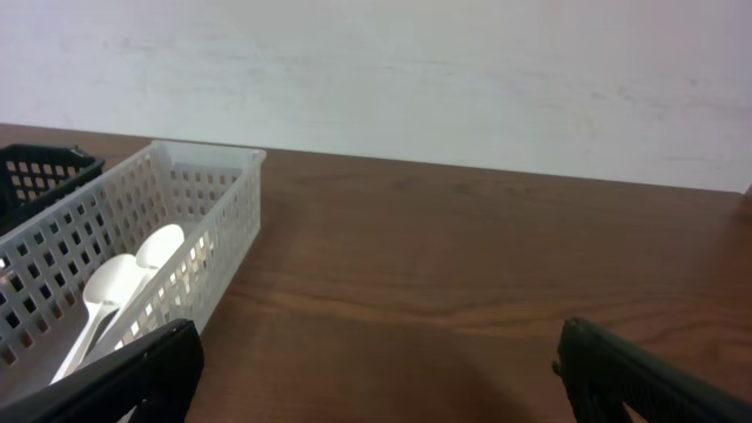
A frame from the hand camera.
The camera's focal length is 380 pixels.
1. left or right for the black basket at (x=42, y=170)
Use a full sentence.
With respect to the fingers, the black basket at (x=42, y=170) is located on the left.
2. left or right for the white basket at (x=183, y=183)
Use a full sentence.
With respect to the fingers, the white basket at (x=183, y=183) is located on the left.
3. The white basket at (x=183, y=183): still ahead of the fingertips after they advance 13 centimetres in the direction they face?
Yes
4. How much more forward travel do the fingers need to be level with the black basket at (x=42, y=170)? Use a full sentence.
Along the tool axis, the black basket at (x=42, y=170) sits beyond the tool tip by 276 millimetres.
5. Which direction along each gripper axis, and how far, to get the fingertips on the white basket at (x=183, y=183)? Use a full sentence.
Shift 202 millimetres to the left, 71 millimetres down and 304 millimetres forward.
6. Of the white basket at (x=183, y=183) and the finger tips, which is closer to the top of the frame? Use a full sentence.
The white basket at (x=183, y=183) is closer to the top edge than the finger tips.
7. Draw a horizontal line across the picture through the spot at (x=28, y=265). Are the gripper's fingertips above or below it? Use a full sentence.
In the picture, the gripper's fingertips are below the spot at (x=28, y=265).
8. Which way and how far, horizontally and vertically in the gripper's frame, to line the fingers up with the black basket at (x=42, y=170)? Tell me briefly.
You'd move 323 millimetres to the left and 47 millimetres down.
